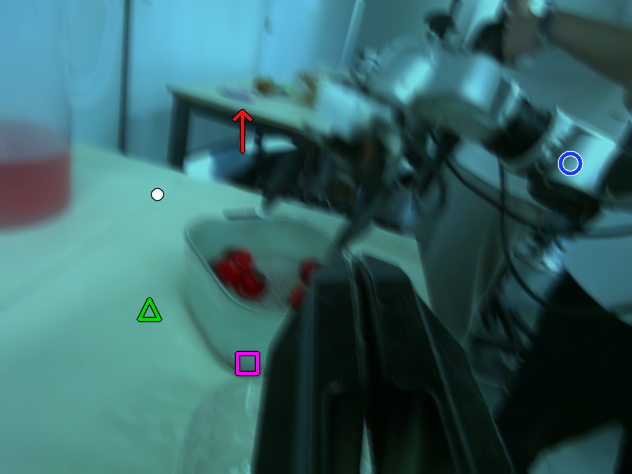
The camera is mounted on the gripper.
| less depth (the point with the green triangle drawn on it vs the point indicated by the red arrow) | the point with the green triangle drawn on it |
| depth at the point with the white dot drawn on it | 22.7 in |
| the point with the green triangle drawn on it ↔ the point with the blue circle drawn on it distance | 15.6 in |
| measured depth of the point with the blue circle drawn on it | 13.1 in |
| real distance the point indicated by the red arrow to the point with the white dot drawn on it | 25.3 in |
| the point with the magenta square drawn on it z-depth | 12.1 in |
